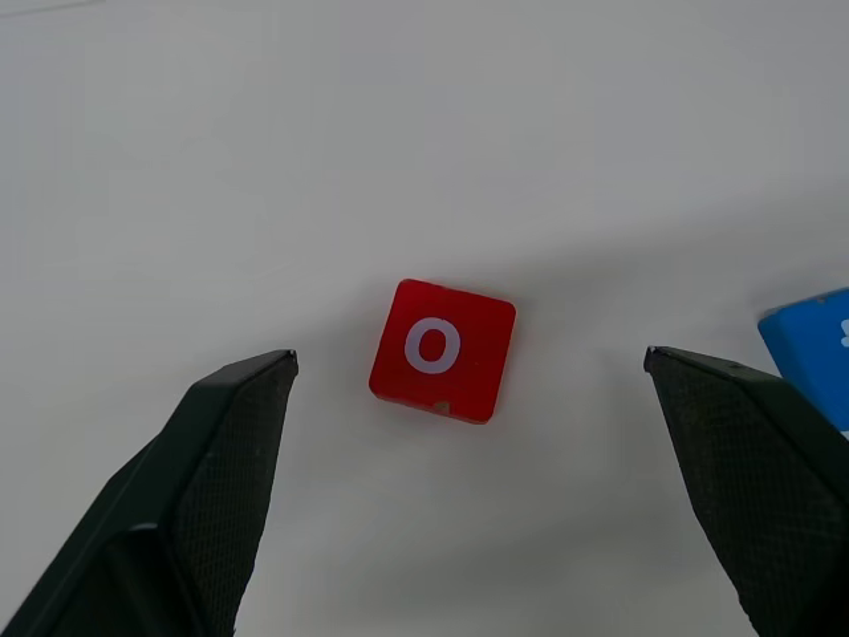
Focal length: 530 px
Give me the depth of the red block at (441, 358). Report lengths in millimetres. Roughly 122 mm from the viewpoint.
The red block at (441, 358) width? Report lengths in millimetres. My estimate is 29 mm.
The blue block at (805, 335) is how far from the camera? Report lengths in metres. The depth is 0.124 m.
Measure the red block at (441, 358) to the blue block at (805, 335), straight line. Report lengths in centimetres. 8.8 cm or so.
